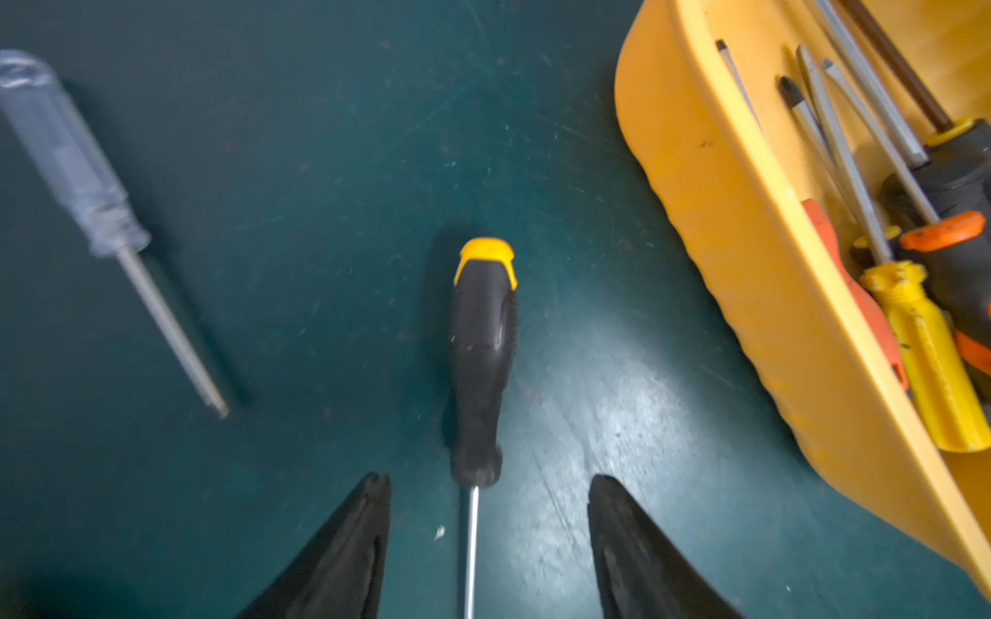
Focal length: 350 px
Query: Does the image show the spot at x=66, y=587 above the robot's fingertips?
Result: no
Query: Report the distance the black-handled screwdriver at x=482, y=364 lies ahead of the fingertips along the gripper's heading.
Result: 0.040 m
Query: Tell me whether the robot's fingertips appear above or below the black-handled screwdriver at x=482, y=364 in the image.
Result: below
